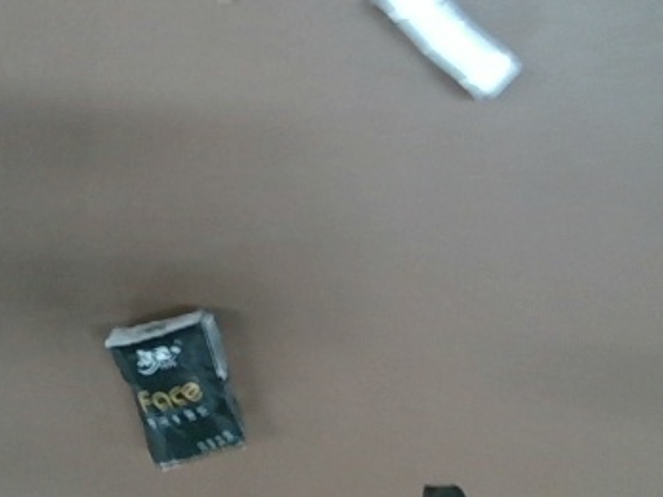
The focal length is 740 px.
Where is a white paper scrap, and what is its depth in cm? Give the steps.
Location: (444, 33)
Opposite edges: (425, 55), (465, 14)
Apparent size = sqrt((465 - 425)^2 + (55 - 14)^2) = 57 px
Actual size: about 2.5 cm
Depth = focal length * actual size / apparent size = 740 * 2.5 / 57 = 32.5 cm
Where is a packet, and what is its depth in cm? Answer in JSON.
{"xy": [178, 390], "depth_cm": 35.8}
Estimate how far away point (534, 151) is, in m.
0.360
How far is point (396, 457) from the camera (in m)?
0.399
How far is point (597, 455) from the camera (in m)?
0.392
